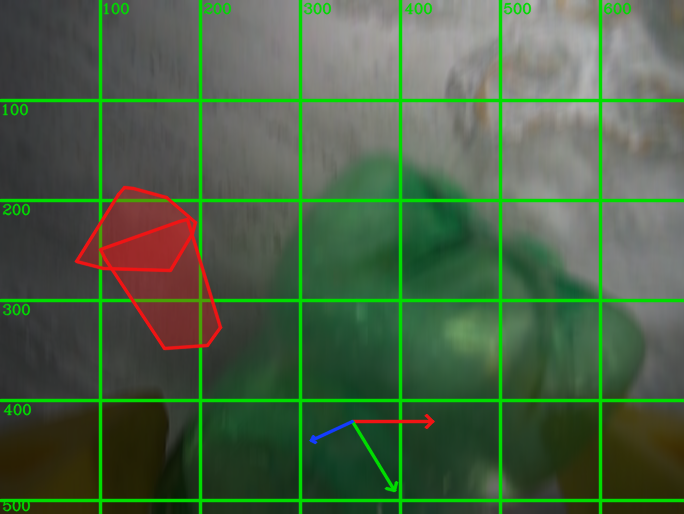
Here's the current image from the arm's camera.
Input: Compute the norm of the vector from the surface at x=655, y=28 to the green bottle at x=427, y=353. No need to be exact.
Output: Looks like 0.08 metres.
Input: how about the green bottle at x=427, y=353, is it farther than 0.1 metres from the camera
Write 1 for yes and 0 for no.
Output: 0
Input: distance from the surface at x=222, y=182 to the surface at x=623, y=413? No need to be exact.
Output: Around 0.10 metres, point to point.
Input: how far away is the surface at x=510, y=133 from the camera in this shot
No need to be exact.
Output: The depth is 0.10 metres.
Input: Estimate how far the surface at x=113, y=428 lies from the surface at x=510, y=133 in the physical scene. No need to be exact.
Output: Close to 0.10 metres.
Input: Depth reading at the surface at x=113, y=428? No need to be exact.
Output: That's 0.07 metres.
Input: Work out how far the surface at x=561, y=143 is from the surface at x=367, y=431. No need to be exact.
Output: My estimate is 0.08 metres.
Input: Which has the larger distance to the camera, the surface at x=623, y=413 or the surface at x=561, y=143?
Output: The surface at x=561, y=143 is the farther one.
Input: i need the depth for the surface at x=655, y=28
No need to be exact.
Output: 0.09 metres.
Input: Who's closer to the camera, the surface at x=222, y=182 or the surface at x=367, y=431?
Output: Pretty sure it's the surface at x=367, y=431.
